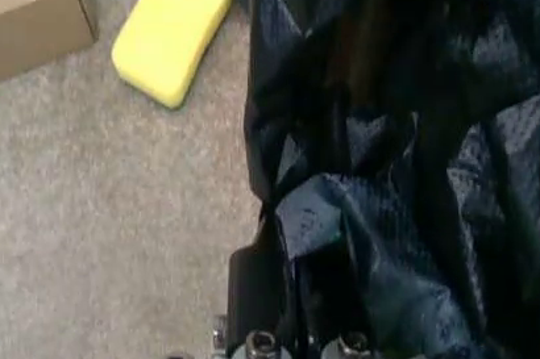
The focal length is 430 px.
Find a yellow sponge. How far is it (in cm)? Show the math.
Pixel: (181, 9)
Opposite edges: (136, 4), (208, 42)
Apparent span = sqrt((208 - 136)^2 + (42 - 4)^2) = 81 px
True span ≈ 6.9 cm
Distance = focal length * true span / apparent span = 430 * 6.9 / 81 = 36.6 cm
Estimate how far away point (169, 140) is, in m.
0.379
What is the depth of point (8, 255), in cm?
35.2
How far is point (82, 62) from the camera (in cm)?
39.9
